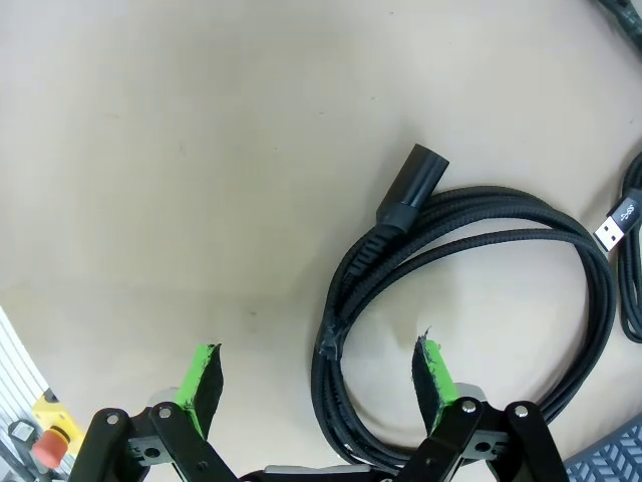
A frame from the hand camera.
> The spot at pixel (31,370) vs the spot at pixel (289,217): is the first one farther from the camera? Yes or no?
yes
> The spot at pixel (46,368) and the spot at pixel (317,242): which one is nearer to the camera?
spot at pixel (317,242)
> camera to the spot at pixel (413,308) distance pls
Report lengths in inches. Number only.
6.2
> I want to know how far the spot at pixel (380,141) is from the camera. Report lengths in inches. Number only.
5.3
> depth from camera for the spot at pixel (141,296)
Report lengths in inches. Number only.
6.1
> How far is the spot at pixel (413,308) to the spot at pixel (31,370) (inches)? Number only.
18.6
